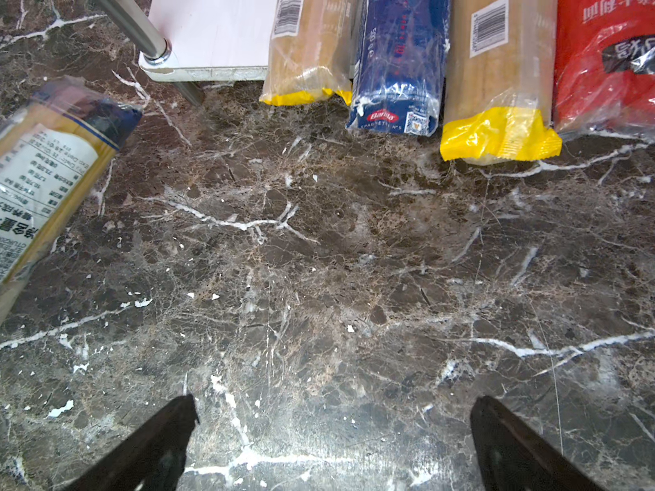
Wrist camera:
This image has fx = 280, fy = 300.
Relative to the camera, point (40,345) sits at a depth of 0.315 meters.
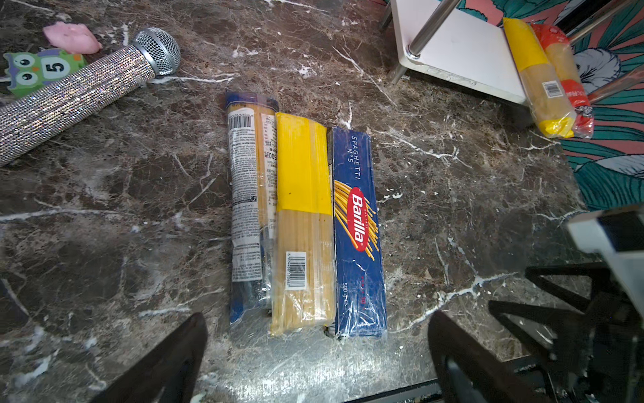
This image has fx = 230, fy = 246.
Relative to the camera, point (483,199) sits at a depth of 0.446 meters.
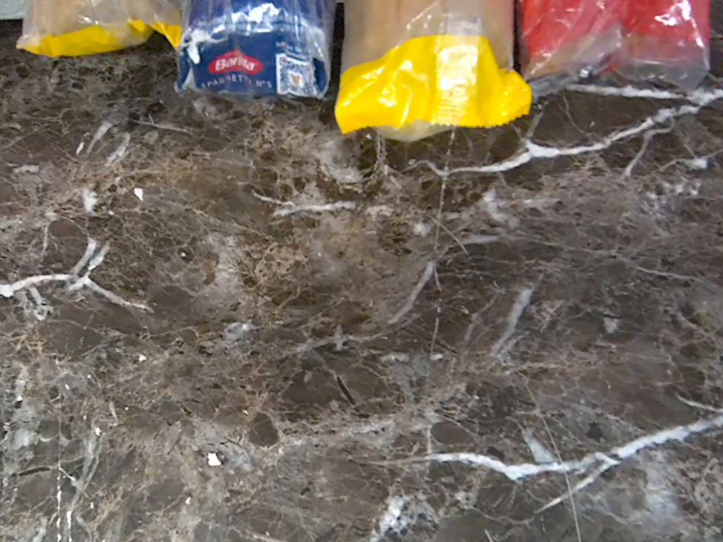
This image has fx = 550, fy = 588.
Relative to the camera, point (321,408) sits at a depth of 0.291 meters.
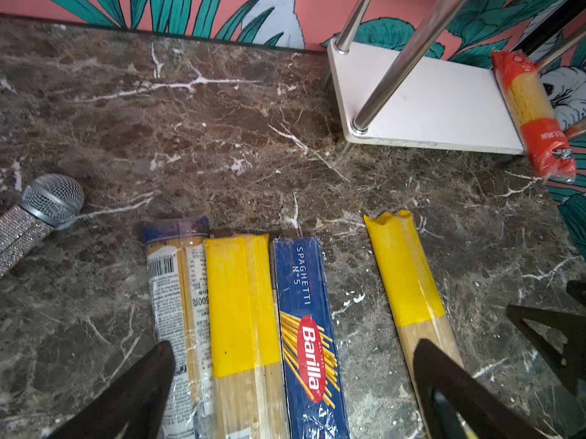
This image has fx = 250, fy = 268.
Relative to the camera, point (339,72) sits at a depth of 0.413 meters.
